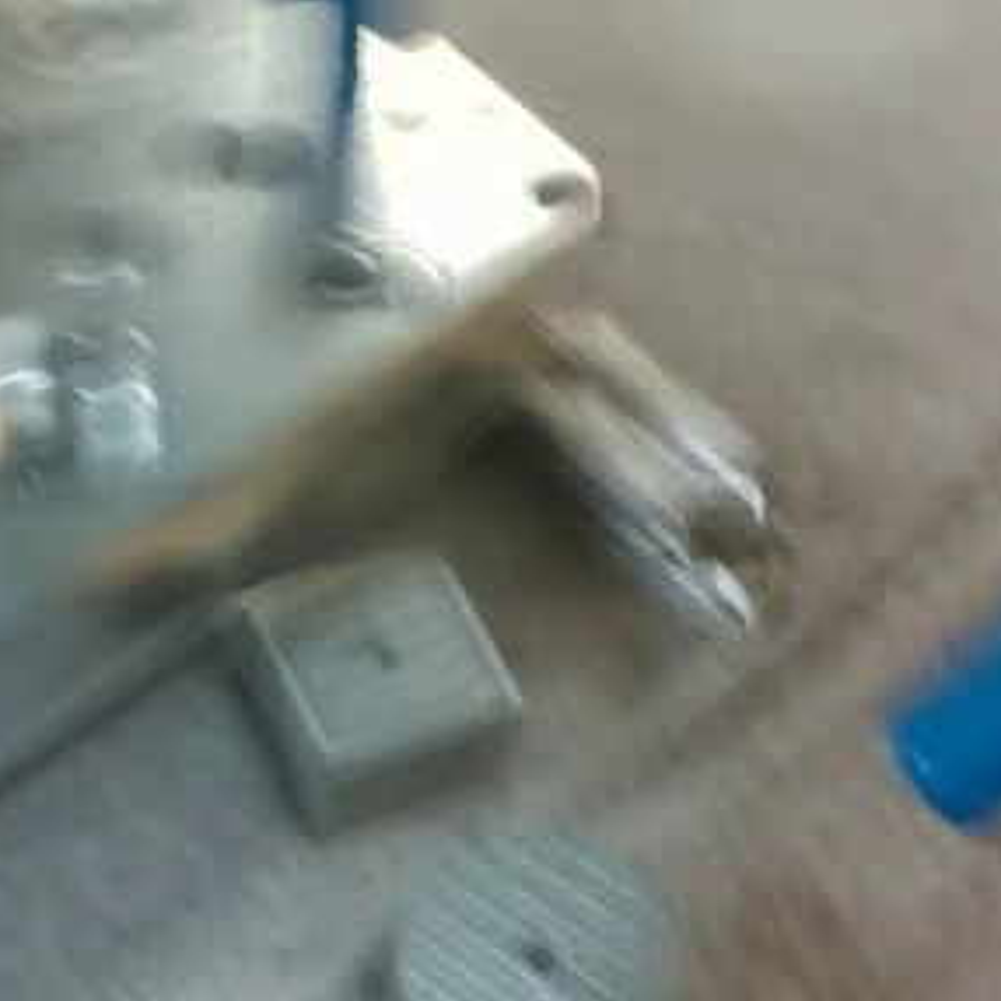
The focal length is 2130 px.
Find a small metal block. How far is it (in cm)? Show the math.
Location: (376, 677)
Opposite edges: (331, 569), (427, 791)
Size in the image = sqrt((427 - 331)^2 + (791 - 569)^2) = 242 px
True size: about 4.4 cm
Depth = focal length * true size / size in the image = 2130 * 4.4 / 242 = 38.7 cm
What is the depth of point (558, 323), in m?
0.413
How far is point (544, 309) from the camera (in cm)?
40.4
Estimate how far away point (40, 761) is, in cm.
40.5
